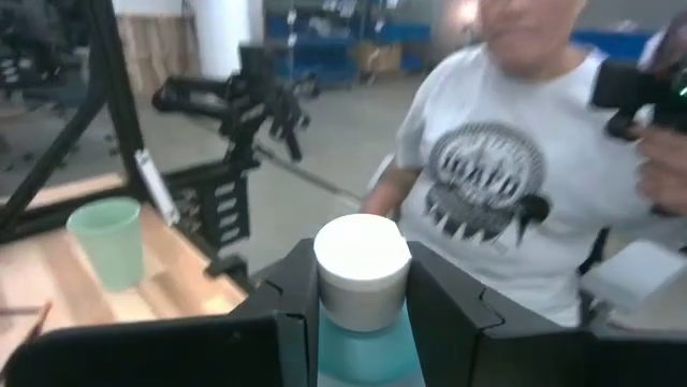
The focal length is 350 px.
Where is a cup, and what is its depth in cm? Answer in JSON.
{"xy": [103, 235], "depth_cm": 43.0}
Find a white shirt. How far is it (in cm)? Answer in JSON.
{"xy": [505, 139], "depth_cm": 59.5}
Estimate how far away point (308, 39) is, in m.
4.985
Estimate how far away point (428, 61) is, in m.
5.713
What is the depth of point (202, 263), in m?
0.543
